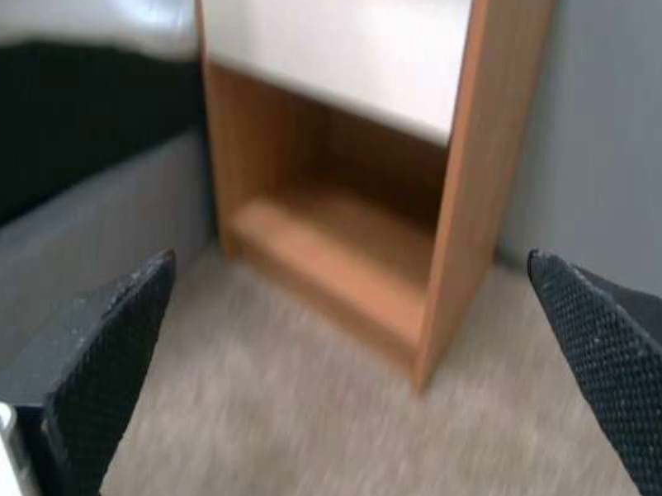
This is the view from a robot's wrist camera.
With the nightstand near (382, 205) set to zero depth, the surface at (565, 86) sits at -5.7 in.
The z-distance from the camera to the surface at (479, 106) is 15.8 in.
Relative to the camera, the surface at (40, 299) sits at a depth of 18.4 in.
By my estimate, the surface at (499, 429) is 20.6 in from the camera.
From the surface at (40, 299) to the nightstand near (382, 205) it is 20.6 in.
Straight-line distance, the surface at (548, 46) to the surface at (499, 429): 15.9 in.
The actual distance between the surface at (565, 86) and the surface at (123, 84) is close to 23.9 in.
